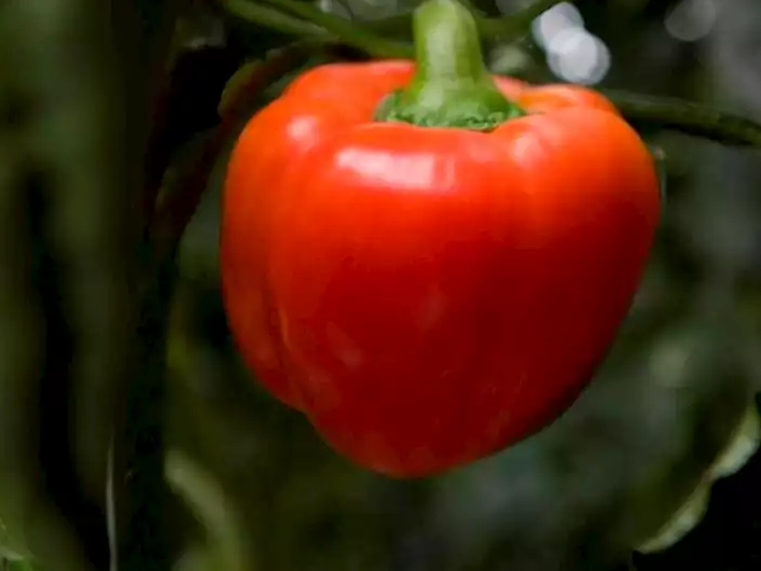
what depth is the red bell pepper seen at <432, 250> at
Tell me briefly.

0.349 metres or so.

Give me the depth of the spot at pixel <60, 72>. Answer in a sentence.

Its depth is about 0.304 metres.

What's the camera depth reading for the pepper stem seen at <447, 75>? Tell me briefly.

Depth: 0.373 metres.

